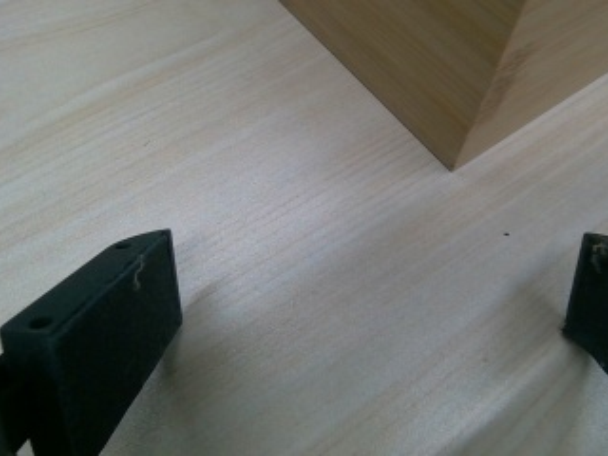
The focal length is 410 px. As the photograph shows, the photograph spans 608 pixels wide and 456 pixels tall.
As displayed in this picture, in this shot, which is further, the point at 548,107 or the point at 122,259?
the point at 548,107

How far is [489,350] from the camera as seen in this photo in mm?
96

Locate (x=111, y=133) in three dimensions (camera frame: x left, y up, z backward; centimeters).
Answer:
(6.1, 3.0, -13.4)

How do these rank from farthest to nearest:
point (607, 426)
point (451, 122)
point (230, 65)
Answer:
point (230, 65)
point (451, 122)
point (607, 426)

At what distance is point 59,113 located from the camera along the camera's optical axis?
0.140 meters

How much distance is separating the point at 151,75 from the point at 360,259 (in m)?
0.098

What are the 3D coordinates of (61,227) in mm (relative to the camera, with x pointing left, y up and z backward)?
(68, 0, -120)

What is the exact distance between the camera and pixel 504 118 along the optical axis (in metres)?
0.111

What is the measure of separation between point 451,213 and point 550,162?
0.037m

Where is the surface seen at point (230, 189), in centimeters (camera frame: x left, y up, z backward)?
(2.1, 1.1, -12.2)

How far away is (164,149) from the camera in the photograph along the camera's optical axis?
0.428 ft

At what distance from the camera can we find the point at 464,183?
0.385ft

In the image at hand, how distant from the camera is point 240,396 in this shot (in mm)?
96

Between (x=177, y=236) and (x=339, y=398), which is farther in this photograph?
(x=177, y=236)

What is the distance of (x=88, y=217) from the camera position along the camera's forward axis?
121 millimetres

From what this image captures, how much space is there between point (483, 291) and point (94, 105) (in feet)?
0.439

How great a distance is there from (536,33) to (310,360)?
3.57 inches

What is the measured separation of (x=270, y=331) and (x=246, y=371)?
0.035 feet

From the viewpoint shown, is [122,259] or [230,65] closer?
[122,259]

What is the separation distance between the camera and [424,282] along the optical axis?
0.105 metres

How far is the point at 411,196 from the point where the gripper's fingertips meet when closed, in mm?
20

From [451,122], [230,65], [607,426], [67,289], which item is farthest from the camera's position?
[230,65]

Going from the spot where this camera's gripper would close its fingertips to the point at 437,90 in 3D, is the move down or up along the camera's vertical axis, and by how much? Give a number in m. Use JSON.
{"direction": "up", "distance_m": 0.044}

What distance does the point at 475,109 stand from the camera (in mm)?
100

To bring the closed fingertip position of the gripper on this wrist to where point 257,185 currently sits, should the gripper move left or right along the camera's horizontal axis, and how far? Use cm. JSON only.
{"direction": "left", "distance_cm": 3.2}

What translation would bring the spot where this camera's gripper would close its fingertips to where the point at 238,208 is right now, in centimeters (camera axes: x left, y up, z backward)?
(3.7, 1.2, -0.7)

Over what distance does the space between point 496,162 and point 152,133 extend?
0.351ft
